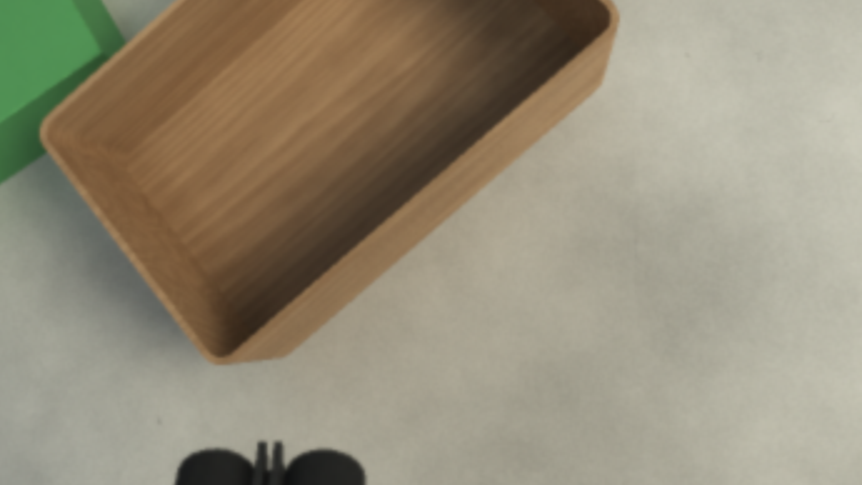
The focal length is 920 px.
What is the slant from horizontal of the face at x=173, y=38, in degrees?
90 degrees

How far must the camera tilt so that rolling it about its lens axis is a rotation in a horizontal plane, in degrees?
8 degrees

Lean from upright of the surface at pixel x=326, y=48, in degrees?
90 degrees

